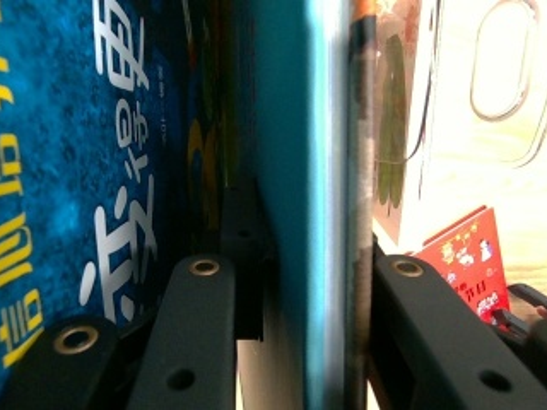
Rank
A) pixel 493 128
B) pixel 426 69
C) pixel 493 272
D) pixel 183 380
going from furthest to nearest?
pixel 493 272
pixel 493 128
pixel 426 69
pixel 183 380

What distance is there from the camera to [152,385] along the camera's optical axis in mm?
46

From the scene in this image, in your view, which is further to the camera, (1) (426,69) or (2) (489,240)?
(2) (489,240)

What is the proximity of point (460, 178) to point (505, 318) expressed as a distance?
0.632ft

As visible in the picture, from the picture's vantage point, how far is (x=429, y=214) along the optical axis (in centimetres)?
42.6

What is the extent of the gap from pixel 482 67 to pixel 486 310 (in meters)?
0.327

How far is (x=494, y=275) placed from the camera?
0.476 metres

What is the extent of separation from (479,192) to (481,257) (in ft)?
0.254

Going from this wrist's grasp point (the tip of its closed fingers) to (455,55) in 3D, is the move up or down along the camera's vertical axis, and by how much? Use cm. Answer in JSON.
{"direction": "up", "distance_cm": 11.9}

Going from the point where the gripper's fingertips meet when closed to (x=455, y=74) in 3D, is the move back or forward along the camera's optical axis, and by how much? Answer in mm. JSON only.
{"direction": "forward", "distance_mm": 192}

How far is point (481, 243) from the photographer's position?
45.4cm

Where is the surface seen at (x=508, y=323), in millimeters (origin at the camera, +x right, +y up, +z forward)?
(290, -148, 482)

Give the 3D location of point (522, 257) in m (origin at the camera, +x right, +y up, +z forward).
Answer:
(0.322, -0.068, 0.507)

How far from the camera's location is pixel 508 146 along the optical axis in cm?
45.6

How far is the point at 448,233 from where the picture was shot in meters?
0.430

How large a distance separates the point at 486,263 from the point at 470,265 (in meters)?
0.026

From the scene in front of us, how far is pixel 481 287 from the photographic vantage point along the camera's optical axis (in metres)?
0.470

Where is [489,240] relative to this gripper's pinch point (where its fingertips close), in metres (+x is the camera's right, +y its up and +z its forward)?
(0.254, -0.040, 0.347)

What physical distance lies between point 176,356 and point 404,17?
27.2cm

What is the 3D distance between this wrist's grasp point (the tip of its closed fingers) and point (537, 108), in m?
0.484

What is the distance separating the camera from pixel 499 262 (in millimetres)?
475

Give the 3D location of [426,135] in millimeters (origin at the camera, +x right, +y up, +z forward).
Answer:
(96, 44, 243)

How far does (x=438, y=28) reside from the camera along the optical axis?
22.6 cm

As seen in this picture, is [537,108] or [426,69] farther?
[537,108]

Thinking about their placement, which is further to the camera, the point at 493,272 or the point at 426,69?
the point at 493,272

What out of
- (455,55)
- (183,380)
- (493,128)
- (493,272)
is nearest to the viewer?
(183,380)

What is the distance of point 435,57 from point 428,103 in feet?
0.089
